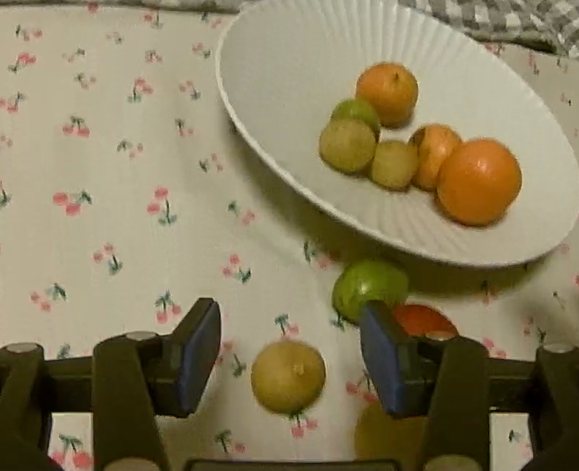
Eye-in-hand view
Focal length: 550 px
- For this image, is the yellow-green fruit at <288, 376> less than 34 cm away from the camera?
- Yep.
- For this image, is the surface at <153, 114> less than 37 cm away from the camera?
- Yep.
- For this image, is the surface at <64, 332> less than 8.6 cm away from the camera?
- Nope.
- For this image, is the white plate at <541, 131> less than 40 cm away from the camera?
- Yep.
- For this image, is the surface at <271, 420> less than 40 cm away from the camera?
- Yep.
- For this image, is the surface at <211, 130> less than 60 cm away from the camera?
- Yep.
